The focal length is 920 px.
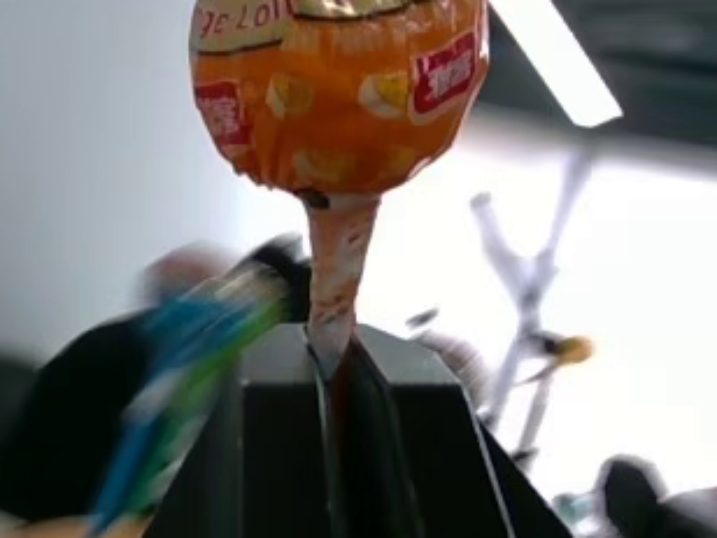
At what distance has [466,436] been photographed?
7.2 centimetres

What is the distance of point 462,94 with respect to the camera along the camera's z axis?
0.097m

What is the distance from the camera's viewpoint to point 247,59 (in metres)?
0.094

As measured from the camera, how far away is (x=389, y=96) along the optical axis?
92 mm

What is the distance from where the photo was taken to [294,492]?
0.065 metres

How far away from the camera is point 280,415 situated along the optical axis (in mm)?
72

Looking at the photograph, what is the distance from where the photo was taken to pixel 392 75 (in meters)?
0.091

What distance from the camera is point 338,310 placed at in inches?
3.97
